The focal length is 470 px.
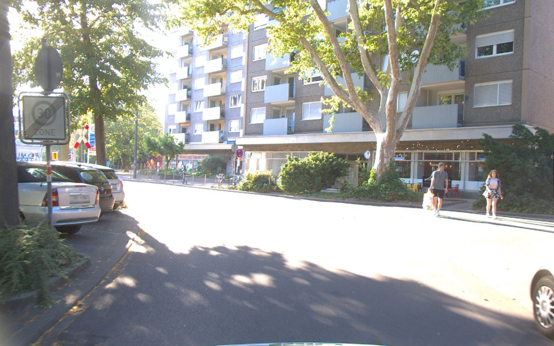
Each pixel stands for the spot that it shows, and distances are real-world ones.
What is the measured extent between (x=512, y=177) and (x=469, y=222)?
6488 mm

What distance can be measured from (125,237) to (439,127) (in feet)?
76.6

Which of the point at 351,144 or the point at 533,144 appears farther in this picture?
the point at 351,144

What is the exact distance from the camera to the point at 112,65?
17.3 m

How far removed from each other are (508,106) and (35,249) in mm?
26977

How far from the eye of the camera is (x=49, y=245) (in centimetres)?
590

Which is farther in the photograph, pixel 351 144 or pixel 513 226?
pixel 351 144

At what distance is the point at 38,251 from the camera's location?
5.28m

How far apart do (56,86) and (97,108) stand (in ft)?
4.57

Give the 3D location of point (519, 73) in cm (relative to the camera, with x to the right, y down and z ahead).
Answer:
(1340, -522, 2626)

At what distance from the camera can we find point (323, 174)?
27.3 meters

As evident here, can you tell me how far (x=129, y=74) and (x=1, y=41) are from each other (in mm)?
12841

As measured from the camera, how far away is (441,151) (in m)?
29.5

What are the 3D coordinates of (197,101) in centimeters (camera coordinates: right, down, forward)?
(-1088, -850, 6019)

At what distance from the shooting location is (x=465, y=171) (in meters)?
28.4

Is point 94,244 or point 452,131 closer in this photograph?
point 94,244

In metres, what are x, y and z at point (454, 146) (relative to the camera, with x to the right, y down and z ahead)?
(10.73, -1.39, 28.83)

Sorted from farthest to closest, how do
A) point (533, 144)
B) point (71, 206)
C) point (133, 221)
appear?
point (533, 144) → point (133, 221) → point (71, 206)

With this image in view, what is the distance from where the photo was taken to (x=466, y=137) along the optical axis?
88.2 ft

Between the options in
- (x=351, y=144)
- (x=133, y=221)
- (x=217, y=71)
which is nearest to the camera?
(x=133, y=221)

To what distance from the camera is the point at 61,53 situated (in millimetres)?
16138

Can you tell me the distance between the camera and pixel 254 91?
43.5m

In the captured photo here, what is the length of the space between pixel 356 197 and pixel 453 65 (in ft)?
25.6
